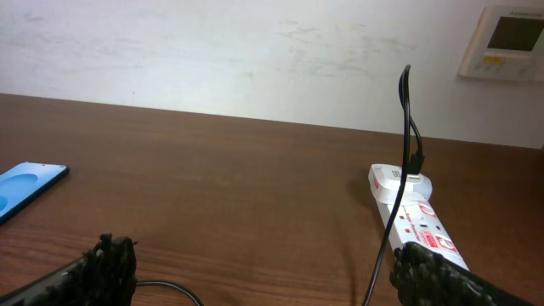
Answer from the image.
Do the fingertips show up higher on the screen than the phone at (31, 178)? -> No.
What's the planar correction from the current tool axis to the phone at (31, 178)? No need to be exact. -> Left by 13 in / down by 5 in.
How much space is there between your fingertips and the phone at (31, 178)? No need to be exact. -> Around 17 in.
